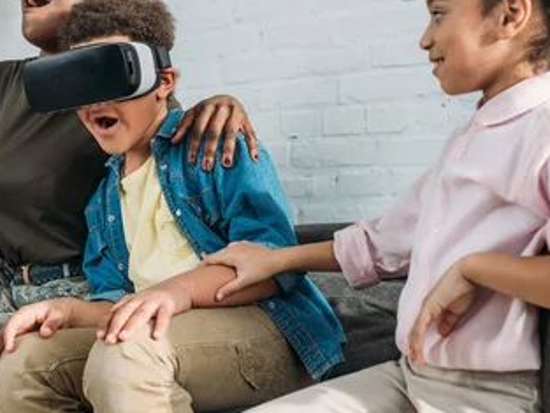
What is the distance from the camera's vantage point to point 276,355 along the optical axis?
1.18m

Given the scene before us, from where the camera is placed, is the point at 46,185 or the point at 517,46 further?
the point at 46,185

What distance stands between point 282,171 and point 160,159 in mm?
946

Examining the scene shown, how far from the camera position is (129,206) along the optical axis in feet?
4.39

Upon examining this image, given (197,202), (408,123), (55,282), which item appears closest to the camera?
(197,202)

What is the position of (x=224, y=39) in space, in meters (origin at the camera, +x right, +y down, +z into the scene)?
(-0.12, -0.40, 2.31)

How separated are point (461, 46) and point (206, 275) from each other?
1.31 ft

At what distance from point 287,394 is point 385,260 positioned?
194mm

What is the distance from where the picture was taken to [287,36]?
220cm

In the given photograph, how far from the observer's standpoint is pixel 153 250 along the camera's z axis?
129 centimetres

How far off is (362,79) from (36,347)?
1151mm

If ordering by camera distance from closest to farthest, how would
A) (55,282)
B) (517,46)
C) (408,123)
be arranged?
(517,46) < (55,282) < (408,123)

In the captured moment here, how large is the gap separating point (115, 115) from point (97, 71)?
0.09m

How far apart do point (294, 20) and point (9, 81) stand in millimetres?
779

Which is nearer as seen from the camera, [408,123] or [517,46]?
[517,46]

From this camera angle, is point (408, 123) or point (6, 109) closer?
point (6, 109)

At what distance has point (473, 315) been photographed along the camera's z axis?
94 centimetres

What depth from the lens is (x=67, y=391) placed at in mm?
1168

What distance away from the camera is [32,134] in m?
1.55

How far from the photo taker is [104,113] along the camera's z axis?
128 cm

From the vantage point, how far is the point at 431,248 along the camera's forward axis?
0.99m

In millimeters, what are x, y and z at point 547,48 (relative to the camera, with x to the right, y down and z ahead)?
(282, -164, 1012)

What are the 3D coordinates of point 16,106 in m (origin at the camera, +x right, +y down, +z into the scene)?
(-0.43, -0.17, 1.59)
